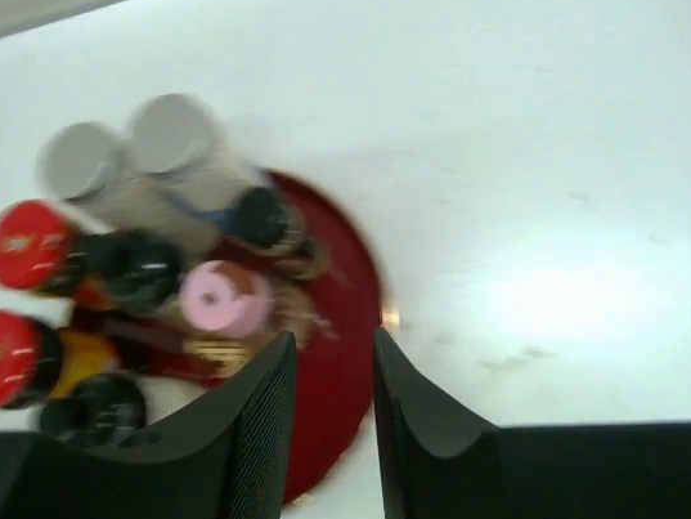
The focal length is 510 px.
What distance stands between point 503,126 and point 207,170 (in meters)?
0.25

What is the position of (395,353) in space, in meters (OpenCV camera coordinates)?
(0.012, 0.022, 0.120)

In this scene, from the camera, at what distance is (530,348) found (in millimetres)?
373

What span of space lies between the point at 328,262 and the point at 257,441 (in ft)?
1.13

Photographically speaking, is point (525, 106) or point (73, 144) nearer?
point (73, 144)

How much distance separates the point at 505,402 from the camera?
0.37 metres

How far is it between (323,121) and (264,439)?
16.42 inches

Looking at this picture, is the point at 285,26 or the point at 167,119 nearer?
the point at 167,119

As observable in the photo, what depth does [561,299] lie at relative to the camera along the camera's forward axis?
37.7 cm

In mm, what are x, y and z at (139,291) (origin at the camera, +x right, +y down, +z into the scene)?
(-138, 22, 339)

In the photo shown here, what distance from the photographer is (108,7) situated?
1.964 feet

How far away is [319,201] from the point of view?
442 mm

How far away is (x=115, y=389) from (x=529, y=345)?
0.954ft

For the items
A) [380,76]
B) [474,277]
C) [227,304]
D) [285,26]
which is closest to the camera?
[227,304]

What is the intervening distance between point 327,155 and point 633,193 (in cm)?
25.5

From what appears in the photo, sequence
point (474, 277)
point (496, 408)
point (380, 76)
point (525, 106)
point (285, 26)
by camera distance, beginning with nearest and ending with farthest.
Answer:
point (496, 408), point (474, 277), point (525, 106), point (380, 76), point (285, 26)

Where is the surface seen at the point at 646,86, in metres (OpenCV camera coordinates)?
(0.245, -0.140, 0.409)

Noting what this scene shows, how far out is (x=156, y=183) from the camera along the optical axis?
1.101 ft

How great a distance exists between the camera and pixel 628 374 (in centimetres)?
35.1

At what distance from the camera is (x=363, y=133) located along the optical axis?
1.516 feet

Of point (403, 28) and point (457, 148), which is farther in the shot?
point (403, 28)

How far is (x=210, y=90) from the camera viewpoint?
0.52 meters

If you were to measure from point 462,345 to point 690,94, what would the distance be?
0.27 m
